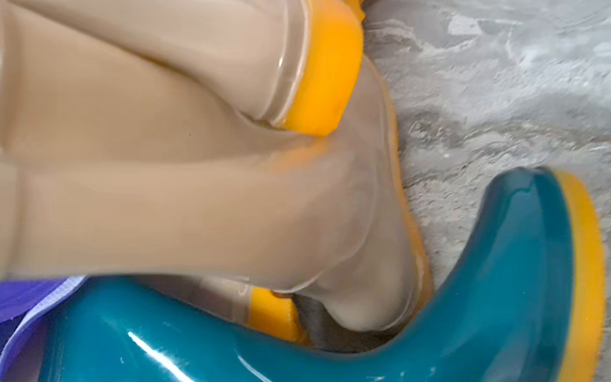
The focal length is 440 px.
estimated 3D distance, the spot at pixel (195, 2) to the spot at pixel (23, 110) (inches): 2.8
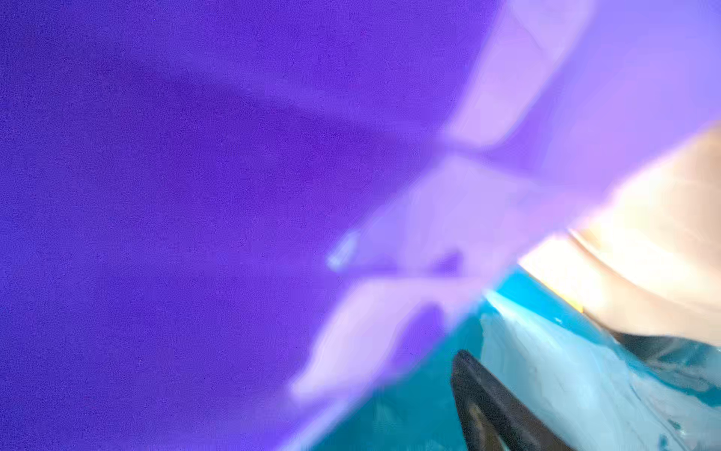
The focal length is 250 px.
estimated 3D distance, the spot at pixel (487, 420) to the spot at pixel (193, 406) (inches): 3.8
